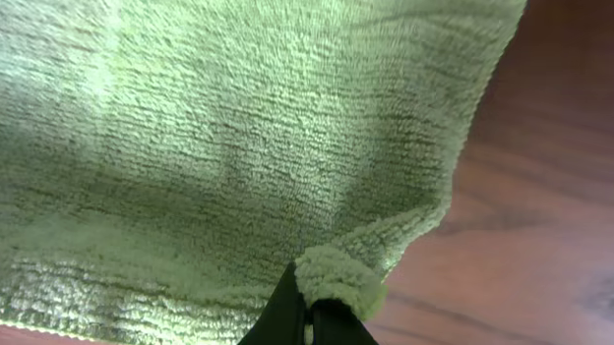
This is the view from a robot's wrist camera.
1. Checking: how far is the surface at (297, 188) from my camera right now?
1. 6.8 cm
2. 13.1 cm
2
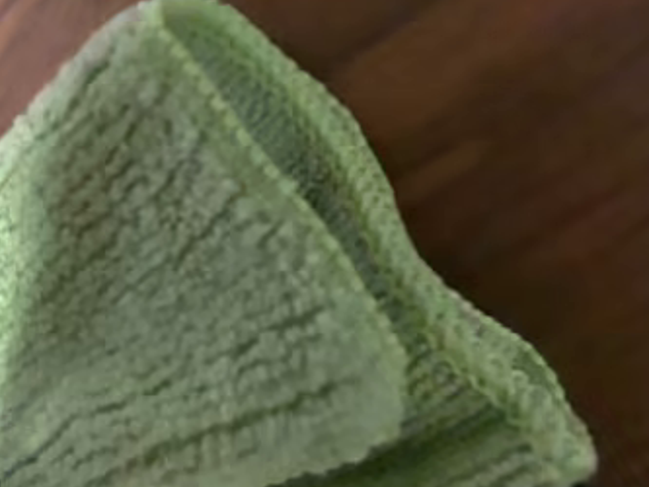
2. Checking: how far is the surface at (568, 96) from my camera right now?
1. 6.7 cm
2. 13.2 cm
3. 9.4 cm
3
